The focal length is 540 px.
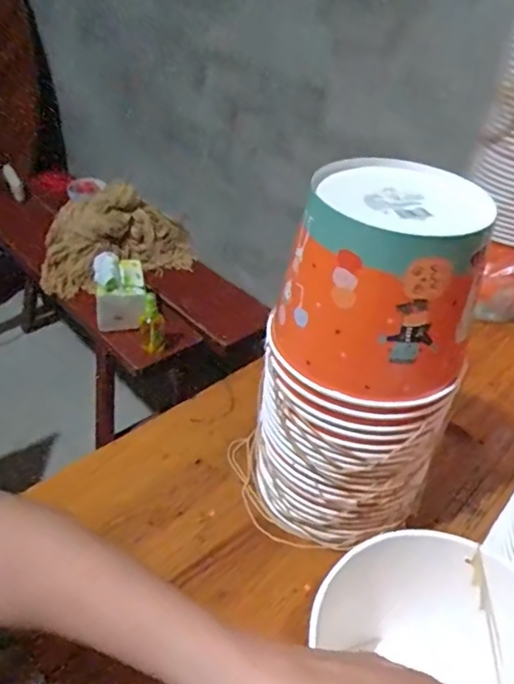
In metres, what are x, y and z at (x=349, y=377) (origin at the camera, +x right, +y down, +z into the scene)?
(0.070, 0.027, 0.413)

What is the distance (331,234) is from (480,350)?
48.1cm

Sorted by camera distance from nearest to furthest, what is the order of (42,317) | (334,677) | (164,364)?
1. (334,677)
2. (164,364)
3. (42,317)

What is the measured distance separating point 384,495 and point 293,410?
113 mm

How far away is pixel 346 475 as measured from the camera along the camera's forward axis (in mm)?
450

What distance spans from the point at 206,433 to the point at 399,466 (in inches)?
9.48

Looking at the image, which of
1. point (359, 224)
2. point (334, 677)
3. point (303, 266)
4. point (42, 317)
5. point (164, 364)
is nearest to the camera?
point (334, 677)

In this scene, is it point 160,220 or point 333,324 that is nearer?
point 333,324

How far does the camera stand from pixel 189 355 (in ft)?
3.64

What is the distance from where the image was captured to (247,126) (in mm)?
1288

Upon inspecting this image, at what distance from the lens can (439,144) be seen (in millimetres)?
1057

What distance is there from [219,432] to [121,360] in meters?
0.51

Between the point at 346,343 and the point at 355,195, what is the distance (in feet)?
0.36

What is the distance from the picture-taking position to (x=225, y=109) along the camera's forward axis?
123.6cm

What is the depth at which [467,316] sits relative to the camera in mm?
399

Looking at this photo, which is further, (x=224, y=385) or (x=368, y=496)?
(x=224, y=385)

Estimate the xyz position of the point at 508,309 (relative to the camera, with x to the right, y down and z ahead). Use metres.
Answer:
(0.372, -0.048, 0.807)

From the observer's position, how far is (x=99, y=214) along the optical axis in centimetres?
120.5

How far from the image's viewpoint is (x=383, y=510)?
1.593 ft

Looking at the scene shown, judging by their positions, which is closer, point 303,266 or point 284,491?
point 303,266

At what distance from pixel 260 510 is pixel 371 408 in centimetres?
18.7

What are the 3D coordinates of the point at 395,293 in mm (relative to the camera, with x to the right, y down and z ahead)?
(93, -33, 368)

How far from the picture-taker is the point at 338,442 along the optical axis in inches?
17.60
